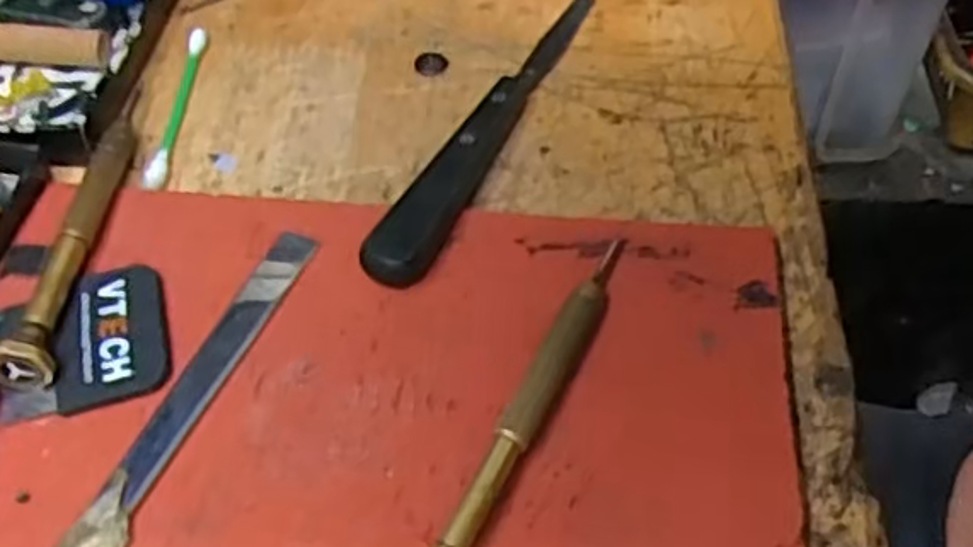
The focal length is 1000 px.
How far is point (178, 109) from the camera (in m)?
0.302
